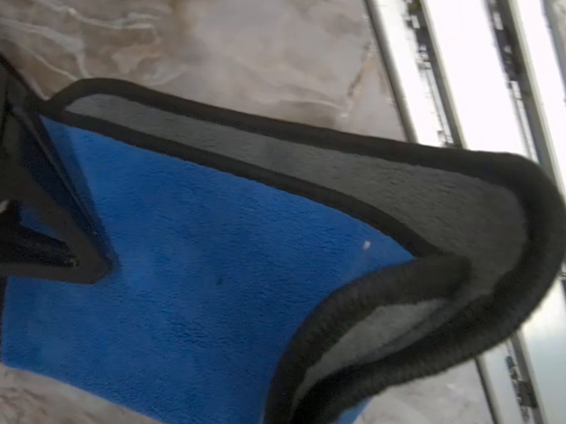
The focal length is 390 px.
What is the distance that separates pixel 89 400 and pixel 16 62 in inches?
6.97

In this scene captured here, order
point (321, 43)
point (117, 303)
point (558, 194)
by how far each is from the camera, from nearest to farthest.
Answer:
point (558, 194)
point (321, 43)
point (117, 303)

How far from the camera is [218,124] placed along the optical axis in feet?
0.62

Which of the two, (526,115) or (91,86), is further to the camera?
(91,86)

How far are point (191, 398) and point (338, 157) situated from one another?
13.5 centimetres

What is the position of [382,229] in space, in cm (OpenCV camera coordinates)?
(4.2, 0.8, 16.6)

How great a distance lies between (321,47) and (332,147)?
4.2 centimetres

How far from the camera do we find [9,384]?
0.23m

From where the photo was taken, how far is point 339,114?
7.26 inches

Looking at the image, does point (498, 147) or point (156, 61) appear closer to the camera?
point (498, 147)

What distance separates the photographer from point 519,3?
166mm

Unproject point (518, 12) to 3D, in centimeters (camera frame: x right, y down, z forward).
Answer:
(9.4, -7.3, 16.6)

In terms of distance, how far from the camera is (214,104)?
197 millimetres

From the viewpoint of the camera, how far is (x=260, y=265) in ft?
0.60

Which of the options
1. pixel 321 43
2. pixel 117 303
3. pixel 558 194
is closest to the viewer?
pixel 558 194

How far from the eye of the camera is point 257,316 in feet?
0.60

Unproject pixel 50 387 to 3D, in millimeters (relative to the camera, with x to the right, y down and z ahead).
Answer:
(-139, 99, 228)

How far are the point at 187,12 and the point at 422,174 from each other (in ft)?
0.42

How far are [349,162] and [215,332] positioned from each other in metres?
0.10

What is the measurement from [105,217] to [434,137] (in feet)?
0.53

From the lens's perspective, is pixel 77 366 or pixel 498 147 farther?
pixel 77 366

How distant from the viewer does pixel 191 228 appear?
193 millimetres

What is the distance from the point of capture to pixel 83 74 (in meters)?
0.21
